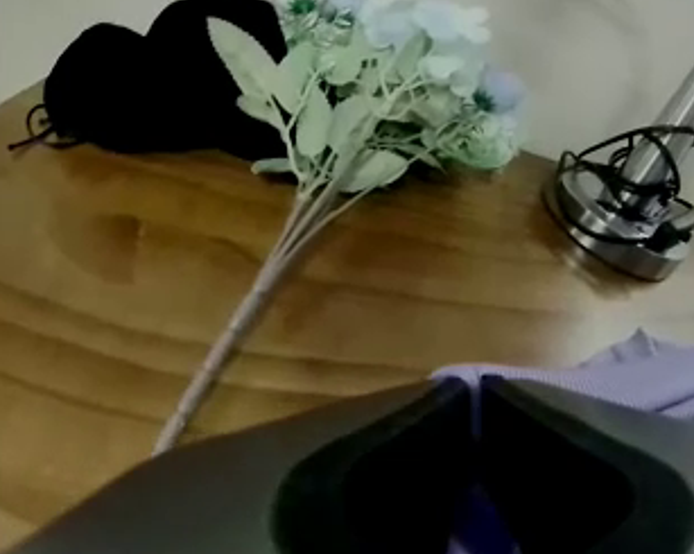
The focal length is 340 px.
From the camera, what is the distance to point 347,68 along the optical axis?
0.176 m

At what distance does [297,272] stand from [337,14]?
153 mm

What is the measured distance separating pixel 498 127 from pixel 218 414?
0.223 m

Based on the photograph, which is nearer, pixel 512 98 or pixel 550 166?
pixel 512 98

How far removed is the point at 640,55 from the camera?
21.5 centimetres

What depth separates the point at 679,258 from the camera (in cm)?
18.9

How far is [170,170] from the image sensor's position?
19.9cm

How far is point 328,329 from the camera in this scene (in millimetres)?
150

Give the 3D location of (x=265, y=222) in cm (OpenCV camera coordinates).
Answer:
(-4.3, -2.7, 18.4)

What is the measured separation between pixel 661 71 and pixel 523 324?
13.65 inches

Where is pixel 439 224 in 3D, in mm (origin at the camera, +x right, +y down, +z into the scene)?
(57, -32, 208)

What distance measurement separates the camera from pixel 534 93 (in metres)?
0.275

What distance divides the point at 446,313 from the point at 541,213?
0.147 m

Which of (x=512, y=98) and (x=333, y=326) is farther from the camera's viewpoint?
(x=512, y=98)

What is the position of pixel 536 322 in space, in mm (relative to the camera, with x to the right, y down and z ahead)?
(99, 28, 165)

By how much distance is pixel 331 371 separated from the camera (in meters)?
0.137

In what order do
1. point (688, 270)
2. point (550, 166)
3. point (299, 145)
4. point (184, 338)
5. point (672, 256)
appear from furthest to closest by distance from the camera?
point (550, 166)
point (688, 270)
point (672, 256)
point (299, 145)
point (184, 338)

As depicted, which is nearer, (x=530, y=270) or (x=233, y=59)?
(x=233, y=59)

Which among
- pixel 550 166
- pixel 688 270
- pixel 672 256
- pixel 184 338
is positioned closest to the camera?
pixel 184 338

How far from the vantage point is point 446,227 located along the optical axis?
0.680 ft

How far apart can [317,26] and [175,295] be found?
17.2 cm

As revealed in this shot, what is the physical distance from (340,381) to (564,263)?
0.558ft

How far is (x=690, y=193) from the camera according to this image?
0.313 meters
